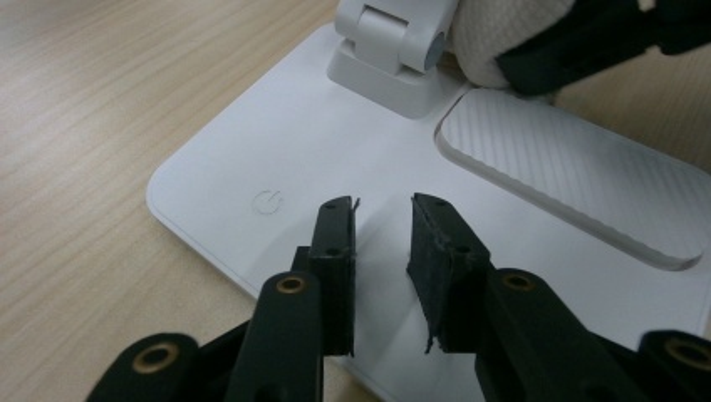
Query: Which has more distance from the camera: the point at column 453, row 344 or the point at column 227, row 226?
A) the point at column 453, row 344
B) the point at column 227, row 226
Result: B
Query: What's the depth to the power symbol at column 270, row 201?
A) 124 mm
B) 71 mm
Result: A
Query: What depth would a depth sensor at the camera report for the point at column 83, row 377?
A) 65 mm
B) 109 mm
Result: B
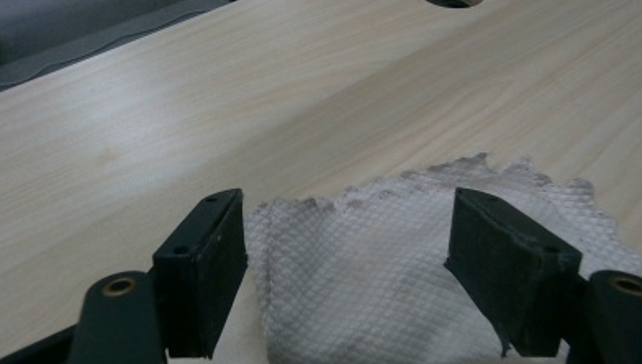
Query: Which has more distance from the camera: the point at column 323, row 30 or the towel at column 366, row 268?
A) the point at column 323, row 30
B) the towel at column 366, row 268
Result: A
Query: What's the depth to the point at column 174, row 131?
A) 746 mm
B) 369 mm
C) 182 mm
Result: C
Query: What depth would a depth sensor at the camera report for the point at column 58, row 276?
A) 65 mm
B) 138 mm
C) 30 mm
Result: B
